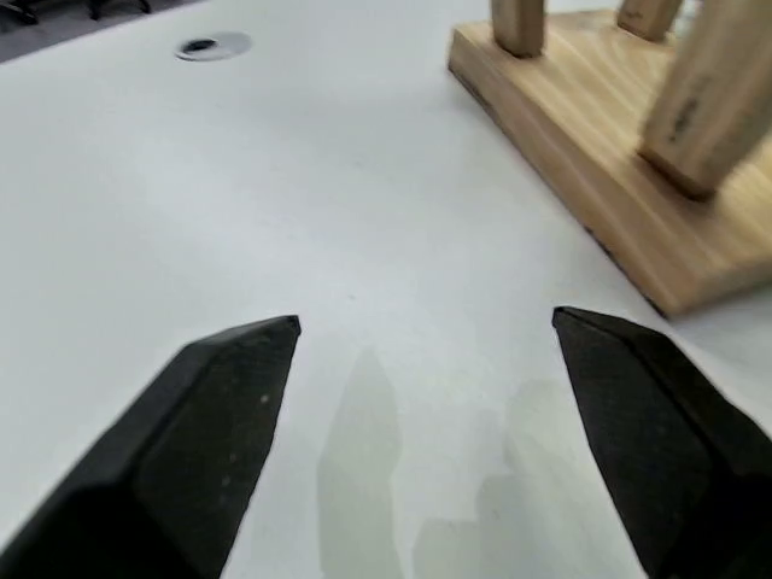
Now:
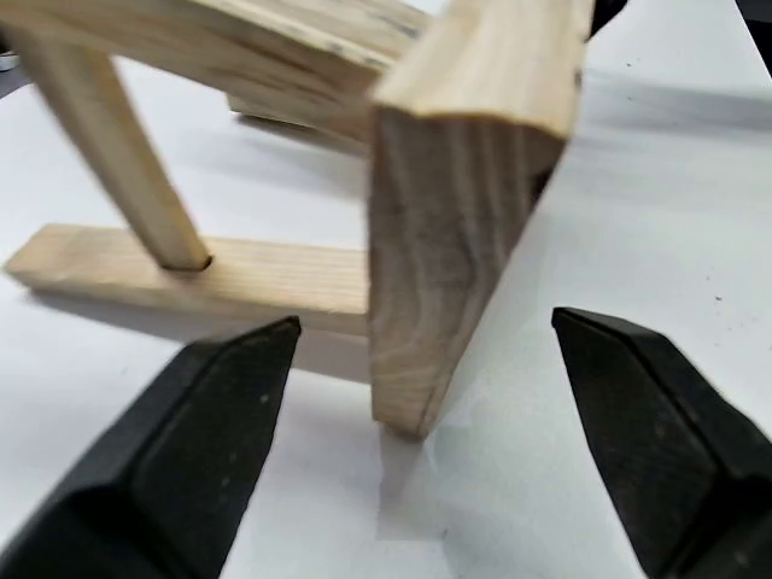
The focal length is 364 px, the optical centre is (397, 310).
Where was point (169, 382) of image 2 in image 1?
on the gripper
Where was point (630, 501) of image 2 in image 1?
on the gripper
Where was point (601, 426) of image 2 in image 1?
on the gripper
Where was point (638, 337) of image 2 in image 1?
on the gripper
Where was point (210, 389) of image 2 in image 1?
on the gripper
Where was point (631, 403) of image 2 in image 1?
on the gripper
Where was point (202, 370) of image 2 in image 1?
on the gripper
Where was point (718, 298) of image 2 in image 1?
out of view
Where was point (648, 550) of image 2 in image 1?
on the gripper
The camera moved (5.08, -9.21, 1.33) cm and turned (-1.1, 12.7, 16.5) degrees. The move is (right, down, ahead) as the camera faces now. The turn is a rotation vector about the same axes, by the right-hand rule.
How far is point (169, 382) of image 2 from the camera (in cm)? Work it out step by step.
Match in image 1: it moves with the camera, so can't triangulate
Depth by eye ≈ 5.9 cm
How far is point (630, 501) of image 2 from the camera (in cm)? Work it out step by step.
Match in image 1: it moves with the camera, so can't triangulate
Depth by eye ≈ 6.7 cm
